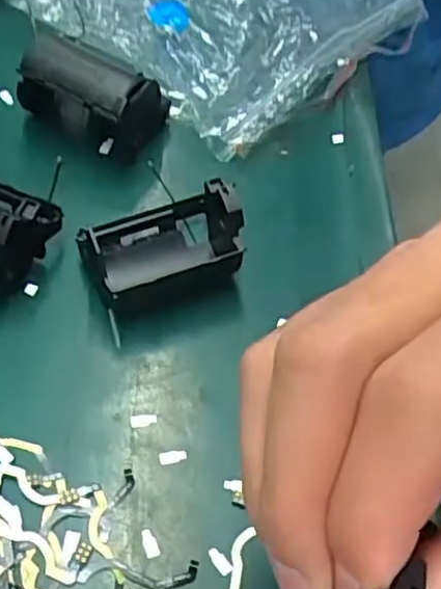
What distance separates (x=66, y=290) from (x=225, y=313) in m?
0.078

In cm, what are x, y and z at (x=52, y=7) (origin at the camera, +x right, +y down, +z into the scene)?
(-10.2, -16.8, 42.3)

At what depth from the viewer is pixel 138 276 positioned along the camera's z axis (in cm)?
31.9

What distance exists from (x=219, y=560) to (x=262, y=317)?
117mm

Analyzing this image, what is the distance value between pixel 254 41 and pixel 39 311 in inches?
8.05

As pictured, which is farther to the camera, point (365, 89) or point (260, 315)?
point (365, 89)

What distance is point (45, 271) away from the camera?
32.6cm

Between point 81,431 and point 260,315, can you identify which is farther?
point 260,315

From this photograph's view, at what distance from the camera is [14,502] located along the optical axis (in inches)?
9.93

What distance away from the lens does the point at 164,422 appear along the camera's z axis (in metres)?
0.282

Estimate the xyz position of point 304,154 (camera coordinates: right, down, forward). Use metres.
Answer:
(0.043, -0.071, 0.374)

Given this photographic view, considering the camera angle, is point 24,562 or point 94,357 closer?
point 24,562

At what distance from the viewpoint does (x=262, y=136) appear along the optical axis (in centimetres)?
36.8

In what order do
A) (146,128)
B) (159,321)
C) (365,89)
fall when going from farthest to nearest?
(365,89) > (146,128) > (159,321)

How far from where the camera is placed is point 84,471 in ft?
0.870

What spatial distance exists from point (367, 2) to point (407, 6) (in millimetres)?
28

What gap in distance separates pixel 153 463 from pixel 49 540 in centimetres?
5.3

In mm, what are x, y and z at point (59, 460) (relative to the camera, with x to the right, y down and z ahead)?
(-67, 69, 267)

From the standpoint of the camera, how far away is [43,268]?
1.079 ft

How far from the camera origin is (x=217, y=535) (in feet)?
0.836

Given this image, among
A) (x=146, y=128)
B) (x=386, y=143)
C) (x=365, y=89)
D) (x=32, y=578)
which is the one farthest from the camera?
(x=386, y=143)

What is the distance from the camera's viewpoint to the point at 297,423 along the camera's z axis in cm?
12.6

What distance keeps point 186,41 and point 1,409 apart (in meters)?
0.245
